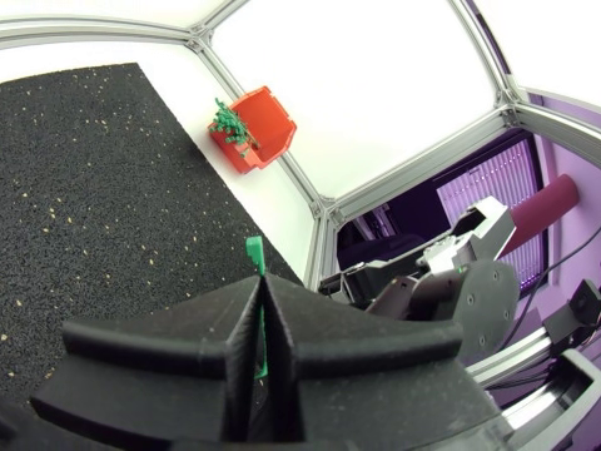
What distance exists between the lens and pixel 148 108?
15.72 inches

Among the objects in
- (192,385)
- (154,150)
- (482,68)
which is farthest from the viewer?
(482,68)

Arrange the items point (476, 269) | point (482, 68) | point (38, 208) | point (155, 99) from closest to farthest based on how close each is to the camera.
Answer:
point (476, 269) → point (38, 208) → point (155, 99) → point (482, 68)

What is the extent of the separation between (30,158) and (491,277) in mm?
423

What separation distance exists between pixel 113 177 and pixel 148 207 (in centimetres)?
6.2

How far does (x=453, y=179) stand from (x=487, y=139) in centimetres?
202.2

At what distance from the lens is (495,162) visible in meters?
2.369

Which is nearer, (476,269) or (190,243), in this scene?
(476,269)

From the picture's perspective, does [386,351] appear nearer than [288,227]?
Yes

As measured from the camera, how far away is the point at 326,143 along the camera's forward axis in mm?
847

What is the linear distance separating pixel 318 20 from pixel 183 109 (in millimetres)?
480

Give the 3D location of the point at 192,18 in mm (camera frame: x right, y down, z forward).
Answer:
(-286, -581, 598)

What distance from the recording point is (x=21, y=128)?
183mm

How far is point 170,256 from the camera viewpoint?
33.2cm

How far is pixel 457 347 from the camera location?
4.2 centimetres

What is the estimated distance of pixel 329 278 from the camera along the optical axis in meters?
0.614

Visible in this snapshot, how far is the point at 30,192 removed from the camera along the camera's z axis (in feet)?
0.603

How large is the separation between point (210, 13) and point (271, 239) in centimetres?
67.6

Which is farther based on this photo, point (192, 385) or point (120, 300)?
point (120, 300)

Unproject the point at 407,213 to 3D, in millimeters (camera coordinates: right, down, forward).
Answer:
(787, -76, 1979)

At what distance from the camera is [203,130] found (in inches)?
21.68

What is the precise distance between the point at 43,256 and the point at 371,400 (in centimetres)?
28.4

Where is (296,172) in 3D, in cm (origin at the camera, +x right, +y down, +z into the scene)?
(-1.2, -16.3, 86.3)
